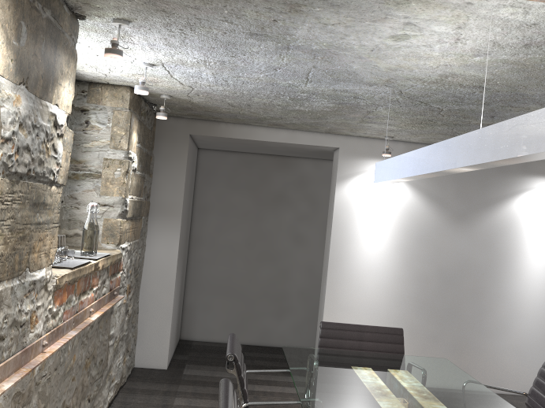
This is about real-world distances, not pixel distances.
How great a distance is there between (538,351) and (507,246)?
99 cm

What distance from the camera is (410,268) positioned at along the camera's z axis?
20.0ft

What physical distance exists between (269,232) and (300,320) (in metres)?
0.99

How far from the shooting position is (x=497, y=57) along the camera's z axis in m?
2.88

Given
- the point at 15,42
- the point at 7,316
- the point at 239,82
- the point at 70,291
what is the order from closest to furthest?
the point at 15,42 < the point at 7,316 < the point at 70,291 < the point at 239,82

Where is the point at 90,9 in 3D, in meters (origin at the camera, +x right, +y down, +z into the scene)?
(-0.72, -0.77, 2.83)

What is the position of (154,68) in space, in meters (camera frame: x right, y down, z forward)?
(-0.65, -0.75, 3.94)

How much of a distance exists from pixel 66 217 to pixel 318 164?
3.41 m

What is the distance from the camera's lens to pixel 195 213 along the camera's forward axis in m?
7.35

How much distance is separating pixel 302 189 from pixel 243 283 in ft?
3.87

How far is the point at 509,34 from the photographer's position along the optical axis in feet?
8.30

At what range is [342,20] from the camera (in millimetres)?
2595

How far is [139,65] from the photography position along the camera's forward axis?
3891mm

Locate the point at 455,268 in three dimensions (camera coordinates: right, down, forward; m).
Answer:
(1.62, 0.58, 6.12)

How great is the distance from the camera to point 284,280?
740 centimetres

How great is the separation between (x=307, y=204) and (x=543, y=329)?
8.71 ft

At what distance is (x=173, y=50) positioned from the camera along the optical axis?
3406 mm

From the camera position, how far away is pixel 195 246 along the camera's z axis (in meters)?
7.35

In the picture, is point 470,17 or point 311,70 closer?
point 470,17

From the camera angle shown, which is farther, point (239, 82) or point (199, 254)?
point (199, 254)

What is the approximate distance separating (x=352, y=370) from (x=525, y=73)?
158cm

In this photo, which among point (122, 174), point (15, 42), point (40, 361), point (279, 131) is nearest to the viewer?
point (15, 42)
